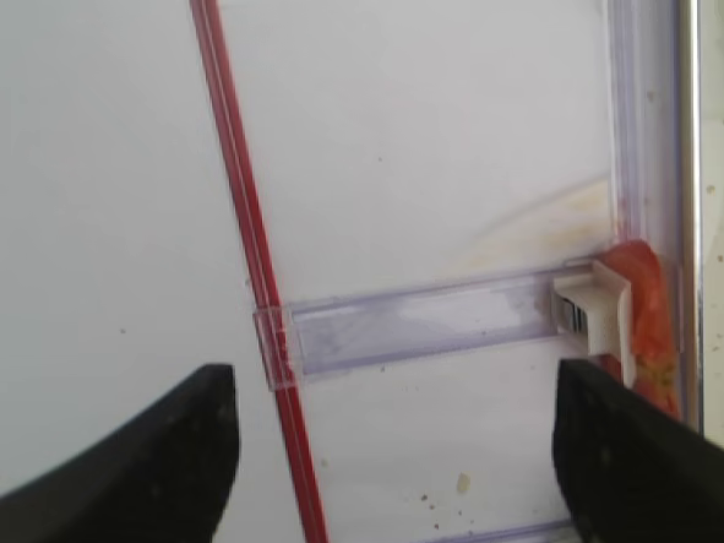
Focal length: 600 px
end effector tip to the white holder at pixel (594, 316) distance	5.3 in.
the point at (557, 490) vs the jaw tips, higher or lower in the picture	Lower.
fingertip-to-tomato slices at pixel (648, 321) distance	5.4 in.
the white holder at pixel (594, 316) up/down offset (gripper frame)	Down by 1.3 in.
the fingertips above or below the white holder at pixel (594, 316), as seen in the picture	Below.
